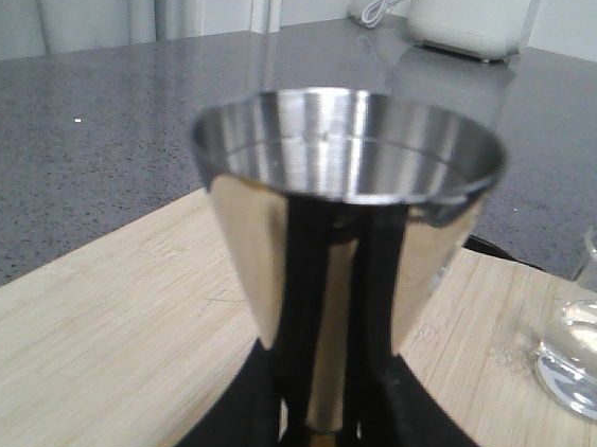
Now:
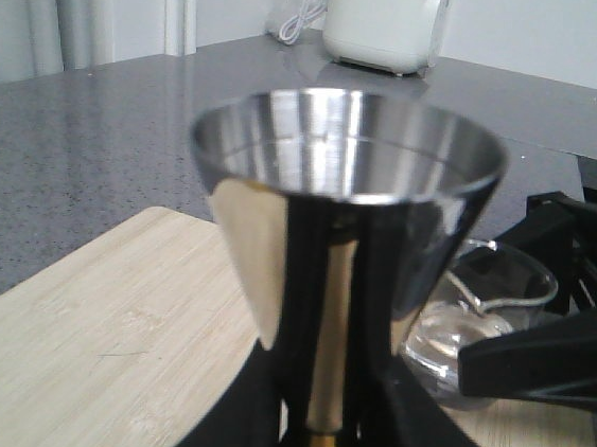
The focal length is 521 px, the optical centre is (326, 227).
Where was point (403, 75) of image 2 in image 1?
[489, 62]
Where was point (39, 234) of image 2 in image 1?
[139, 185]
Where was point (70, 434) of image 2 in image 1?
[183, 372]
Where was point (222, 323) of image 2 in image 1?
hidden
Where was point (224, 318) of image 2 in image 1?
hidden
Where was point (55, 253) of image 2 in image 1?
[155, 203]
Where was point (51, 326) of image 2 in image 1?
[159, 267]
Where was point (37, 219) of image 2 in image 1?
[136, 171]
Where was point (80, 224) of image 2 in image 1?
[177, 178]
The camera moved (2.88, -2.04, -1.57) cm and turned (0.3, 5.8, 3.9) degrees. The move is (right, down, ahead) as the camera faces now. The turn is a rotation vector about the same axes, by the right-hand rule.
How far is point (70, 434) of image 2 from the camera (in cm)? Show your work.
In image 1: (183, 372)
Lens distortion: small
Without the rotation = (183, 372) rotated by (-0.3, -5.8, -3.9) degrees = (135, 391)
Parallax in x = 135 - 70 = 65 px
Pixels from centre = 135 - 326 = -191 px
Depth = (focal length * move right - pixels from centre * move ahead) / parallax = (521 * 2.88 - (-191) * (-1.57)) / 65 = (1500.48 - 299.87) / 65 = 1200.61 / 65 = 18.5 cm
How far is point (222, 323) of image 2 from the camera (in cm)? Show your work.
In image 1: hidden, so can't triangulate
Estimated depth ~ 25.8 cm
